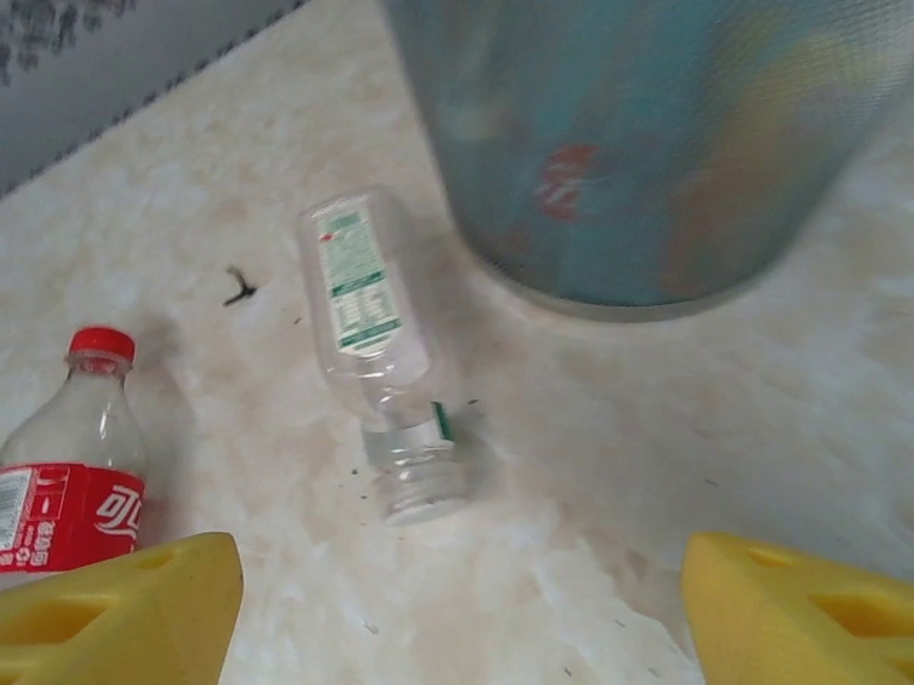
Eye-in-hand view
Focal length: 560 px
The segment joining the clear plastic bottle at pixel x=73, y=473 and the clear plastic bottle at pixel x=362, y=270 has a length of 15.6 centimeters.
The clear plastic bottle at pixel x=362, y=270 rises 6.7 centimeters from the floor.
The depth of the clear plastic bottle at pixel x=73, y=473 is 24.5 centimeters.
